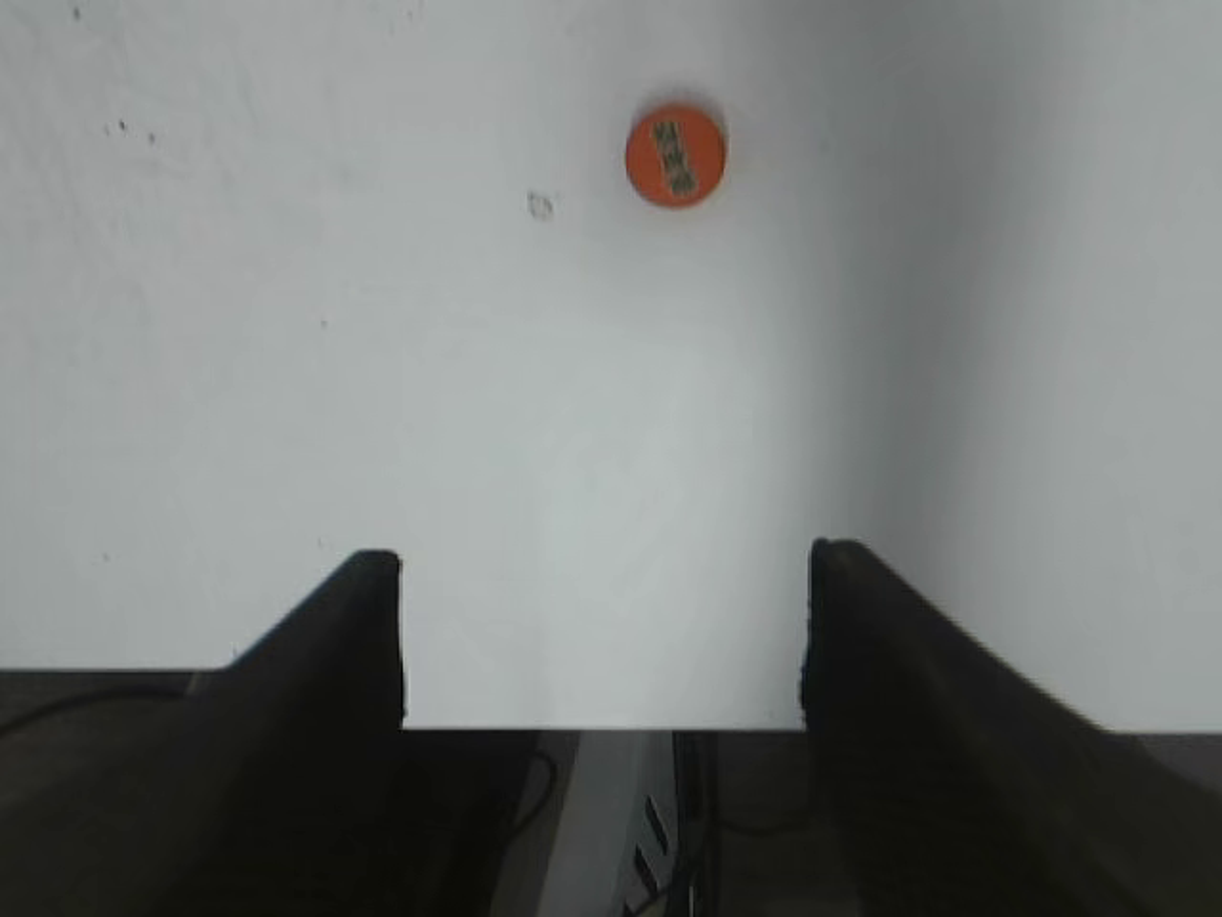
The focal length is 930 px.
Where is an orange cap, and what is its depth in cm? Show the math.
Position in the image: (676, 144)
Opposite edges: (674, 104), (674, 207)
Apparent size = 207 - 104 = 103 px
Physical size ~ 2.8 cm
Distance from the camera = focal length * physical size / apparent size = 930 * 2.8 / 103 = 25.3 cm
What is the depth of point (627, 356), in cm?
29.0
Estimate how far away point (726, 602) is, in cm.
31.1
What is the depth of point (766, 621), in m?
0.311
